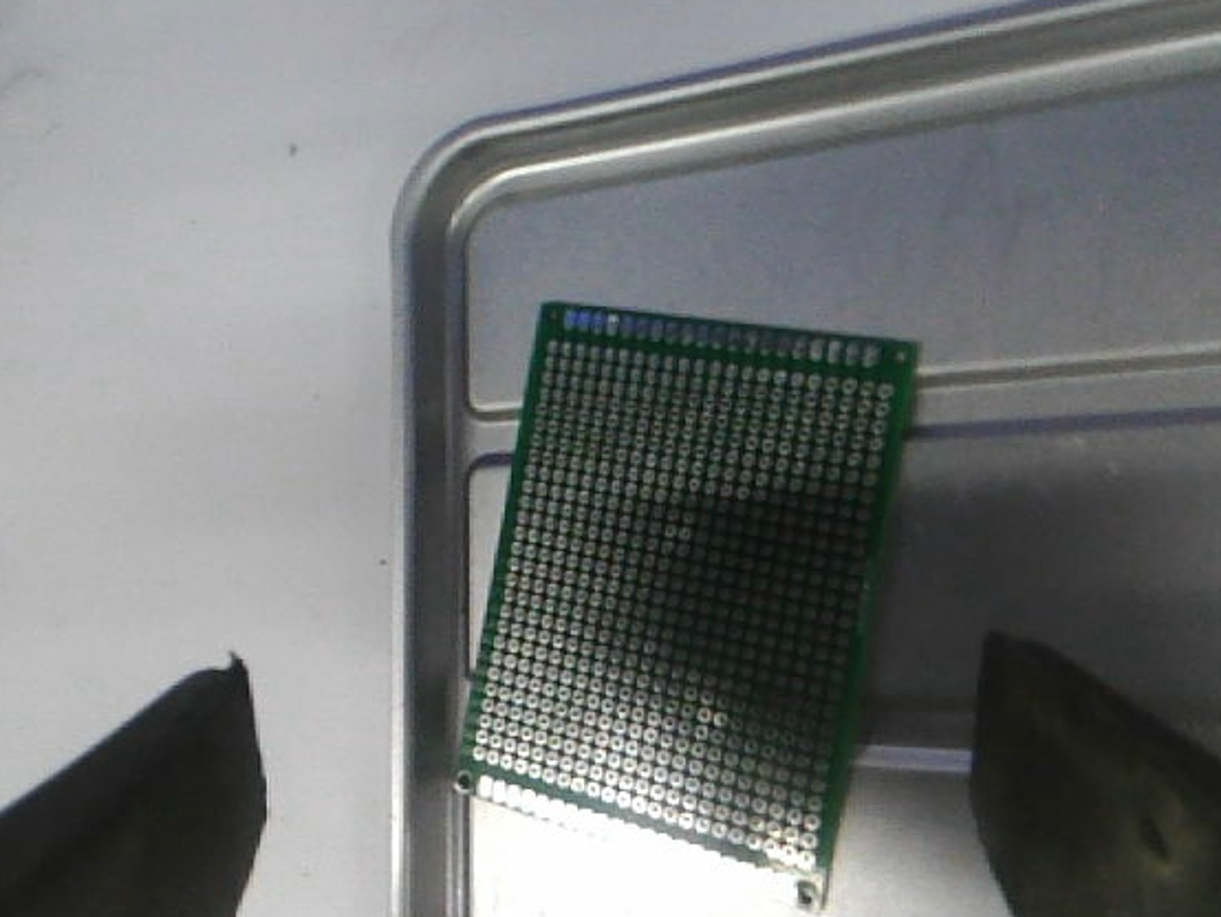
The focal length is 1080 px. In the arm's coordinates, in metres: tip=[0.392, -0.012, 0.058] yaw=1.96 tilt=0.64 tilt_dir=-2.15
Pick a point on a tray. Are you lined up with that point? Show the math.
Tray: at (426, 488)
Where the gripper would land if lowered straight down: (744, 701)
Gap right in the image ≈ -0.053 m
Gap up in the image ≈ 0.035 m
Image right, in the arm's axes = (cos(yaw), sin(yaw)) = (cos(1.96), sin(1.96)) = (-0.379, 0.925)
Image up, in the arm's axes = (-sin(yaw), cos(yaw)) = (-0.925, -0.379)
Move = gap right · image right + gap up · image up = -0.053 · (-0.379, 0.925) + 0.035 · (-0.925, -0.379) = (-0.012, -0.062) m
New position = tip + move = (0.392, -0.012) + (-0.012, -0.062) = (0.380, -0.074) m
Distance to move = √((-0.012)² + (-0.062)²) = 0.063 m
Lined up (within 0.02 m)? 0.063 ≥ 0.02, so no
